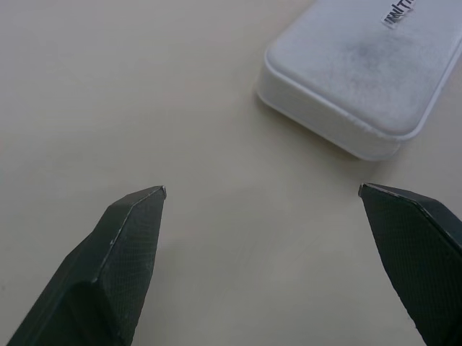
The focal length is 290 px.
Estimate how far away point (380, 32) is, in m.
0.154
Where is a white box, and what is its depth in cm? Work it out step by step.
Pixel: (368, 80)
Opposite edges: (297, 19), (439, 94)
Apparent size = √((439 - 297)² + (94 - 19)²) = 161 px
Real size ≈ 8.4 cm
Depth = focal length × real size / apparent size = 290 × 8.4 / 161 = 15.1 cm
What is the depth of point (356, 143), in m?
0.142
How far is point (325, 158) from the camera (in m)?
0.155
